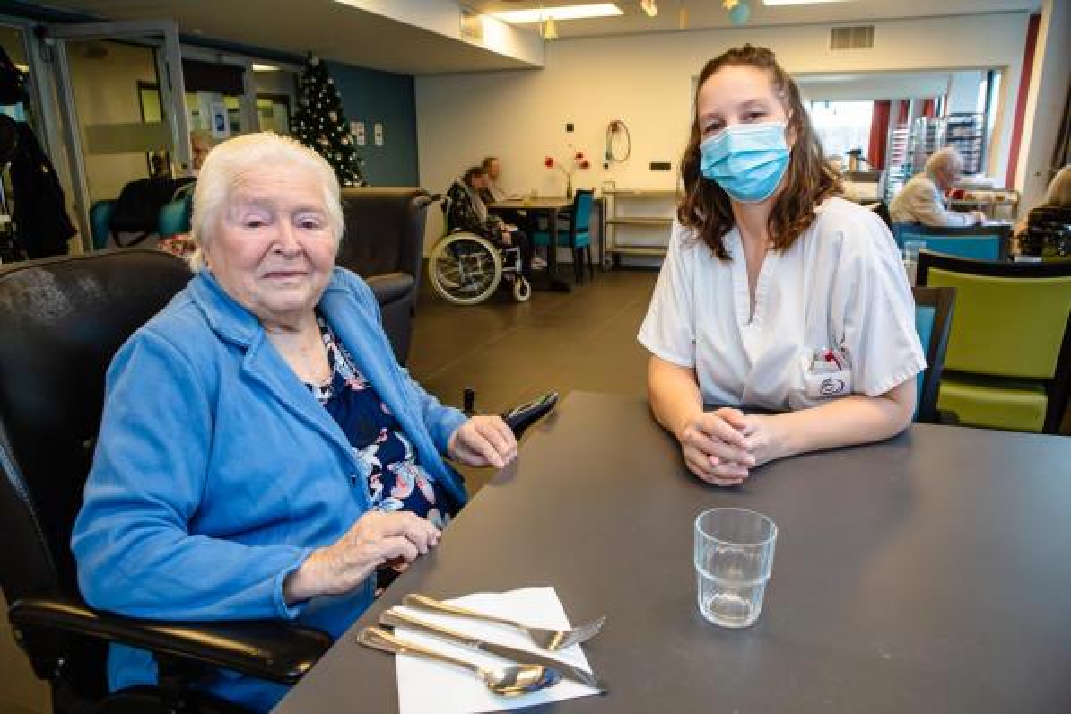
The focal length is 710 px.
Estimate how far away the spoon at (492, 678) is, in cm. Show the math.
Opposite edges: (356, 638), (549, 686)
Real size across the view ≈ 18.3 cm
Size in the image = √((549 − 356)² + (686 − 638)²) = 199 px
Distance from the camera = focal length × real size / size in the image = 710 × 18.3 / 199 = 65.3 cm
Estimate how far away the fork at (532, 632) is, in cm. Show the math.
Opposite edges: (404, 603), (602, 628)
Real size across the view ≈ 19.9 cm
Size in the image = √((602 − 404)² + (628 − 603)²) = 200 px
Distance from the camera = focal length × real size / size in the image = 710 × 19.9 / 200 = 70.6 cm
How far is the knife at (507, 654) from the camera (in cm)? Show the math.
Opposite edges: (382, 614), (600, 681)
Real size across the view ≈ 22.2 cm
Size in the image = √((600 − 382)² + (681 − 614)²) = 228 px
Distance from the camera = focal length × real size / size in the image = 710 × 22.2 / 228 = 69.1 cm
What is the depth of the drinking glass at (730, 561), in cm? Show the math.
Opposite edges: (734, 507), (734, 629)
Real size across the view ≈ 13.0 cm
Size in the image = 629 − 507 = 122 px
Distance from the camera = focal length × real size / size in the image = 710 × 13.0 / 122 = 75.7 cm
